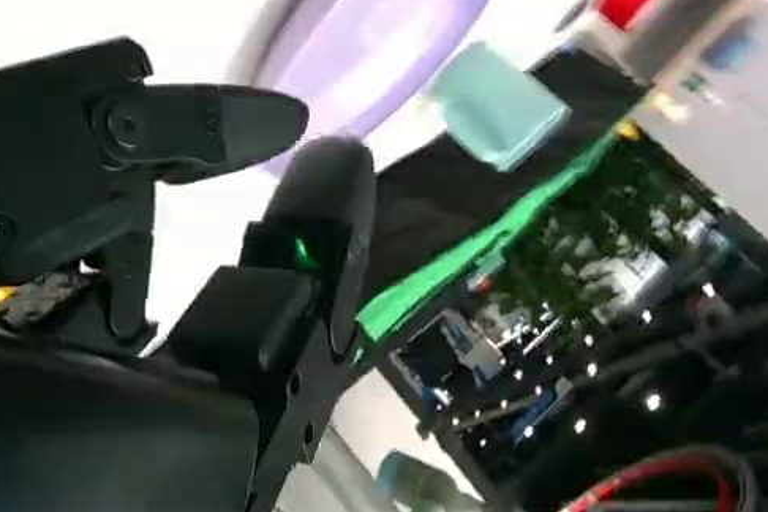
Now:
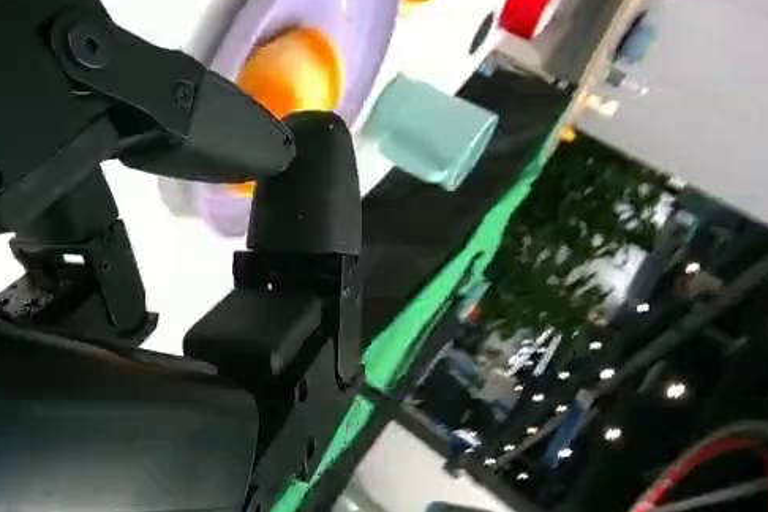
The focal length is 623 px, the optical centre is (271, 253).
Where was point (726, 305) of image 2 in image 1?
[731, 334]
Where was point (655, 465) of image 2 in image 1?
[610, 464]
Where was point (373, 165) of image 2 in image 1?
[427, 125]
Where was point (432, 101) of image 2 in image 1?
[507, 77]
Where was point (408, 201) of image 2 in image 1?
[449, 164]
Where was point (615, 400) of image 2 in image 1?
[591, 396]
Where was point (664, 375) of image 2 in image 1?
[647, 384]
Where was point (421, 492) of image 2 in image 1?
[386, 438]
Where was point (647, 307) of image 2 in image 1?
[649, 316]
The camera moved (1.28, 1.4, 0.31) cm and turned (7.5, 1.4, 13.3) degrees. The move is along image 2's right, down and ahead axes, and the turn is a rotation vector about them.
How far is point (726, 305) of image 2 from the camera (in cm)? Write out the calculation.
Same point in image 1: (731, 334)
Lens distortion: too large to triangulate
Depth by eye ≈ 503.3 cm
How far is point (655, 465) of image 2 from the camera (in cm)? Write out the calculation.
Same point in image 1: (610, 464)
Lens distortion: small
Corrected for the turn = (610, 464) rotated by (-7.5, -1.4, -13.3) degrees = (656, 468)
Parallax in y = 468 - 465 = 3 px, too small to triangulate
Depth by eye ≈ 558.0 cm
